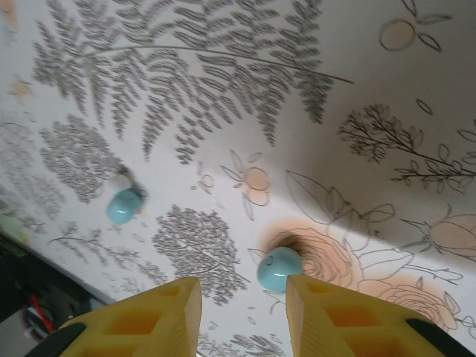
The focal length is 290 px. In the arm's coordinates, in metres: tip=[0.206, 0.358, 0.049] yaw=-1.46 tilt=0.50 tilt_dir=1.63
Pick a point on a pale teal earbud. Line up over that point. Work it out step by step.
Pale teal earbud: pixel (281, 263)
Where the gripper would land: (284, 231)
Offset right in the picture: about 0.003 m
Offset up in the picture: about -0.007 m
Picture right, in the arm's axes = (cos(yaw), sin(yaw)) = (cos(-1.46), sin(-1.46)) = (0.111, -0.994)
Picture up, in the arm's axes = (-sin(yaw), cos(yaw)) = (0.994, 0.111)
Move = offset right * picture right + offset up * picture up = 0.003 * (0.111, -0.994) + (-0.007) * (0.994, 0.111) = (-0.007, -0.004) m
New position = tip + move = (0.206, 0.358) + (-0.007, -0.004) = (0.199, 0.354) m
Length of the move = sqrt((-0.007)^2 + (-0.004)^2) = 0.008 m
Already lined up (within 0.02 m)? 0.008 < 0.02, so yes
